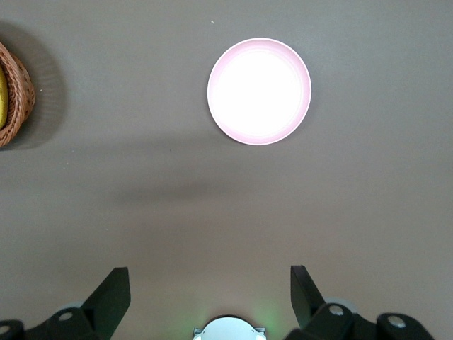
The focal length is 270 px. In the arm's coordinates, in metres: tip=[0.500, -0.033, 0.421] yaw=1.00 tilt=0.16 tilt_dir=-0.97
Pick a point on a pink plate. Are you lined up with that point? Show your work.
Pink plate: pixel (260, 84)
Going straight down, the gripper lands at: (233, 147)
Offset right in the picture ≈ 0.053 m
Offset up in the picture ≈ 0.124 m
Picture right, in the arm's axes = (cos(yaw), sin(yaw)) = (cos(1.00), sin(1.00)) = (0.540, 0.841)
Picture up, in the arm's axes = (-sin(yaw), cos(yaw)) = (-0.841, 0.540)
Move = offset right × picture right + offset up × picture up = 0.053 × (0.540, 0.841) + 0.124 × (-0.841, 0.540) = (-0.076, 0.112) m
Goal = tip + move = (0.500, -0.033) + (-0.076, 0.112) = (0.424, 0.079) m
Distance to move = √((-0.076)² + 0.112²) = 0.135 m
Lined up (within 0.02 m)? 0.135 ≥ 0.02, so no
